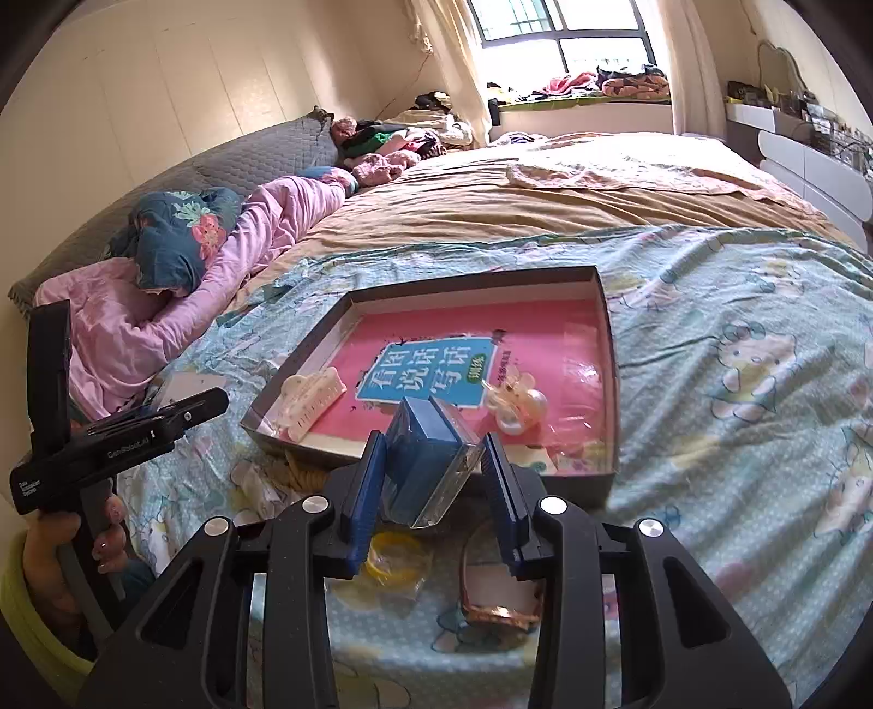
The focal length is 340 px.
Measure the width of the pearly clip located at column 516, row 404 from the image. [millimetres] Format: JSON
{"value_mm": 34}
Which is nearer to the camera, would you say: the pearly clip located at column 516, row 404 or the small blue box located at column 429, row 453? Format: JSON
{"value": "small blue box"}
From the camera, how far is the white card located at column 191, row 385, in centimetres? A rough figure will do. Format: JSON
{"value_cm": 20}
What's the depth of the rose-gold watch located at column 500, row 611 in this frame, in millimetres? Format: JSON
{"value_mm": 122}
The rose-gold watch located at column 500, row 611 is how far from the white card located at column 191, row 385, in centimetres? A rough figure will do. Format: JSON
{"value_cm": 25}
